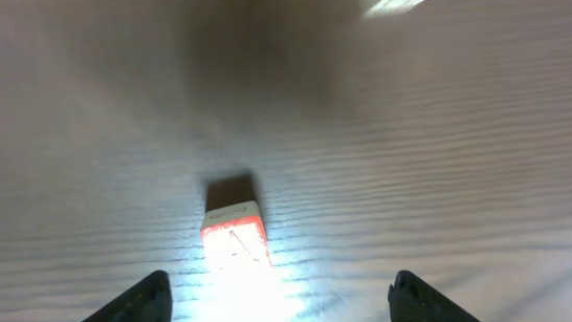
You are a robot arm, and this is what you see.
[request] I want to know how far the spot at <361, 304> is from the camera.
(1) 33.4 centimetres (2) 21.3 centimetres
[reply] 2
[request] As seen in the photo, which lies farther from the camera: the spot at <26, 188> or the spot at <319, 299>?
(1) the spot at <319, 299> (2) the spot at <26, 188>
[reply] 1
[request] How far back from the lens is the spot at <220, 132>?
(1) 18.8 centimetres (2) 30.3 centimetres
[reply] 1
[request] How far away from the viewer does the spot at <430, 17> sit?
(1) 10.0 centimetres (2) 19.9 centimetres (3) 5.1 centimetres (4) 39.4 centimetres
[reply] 2
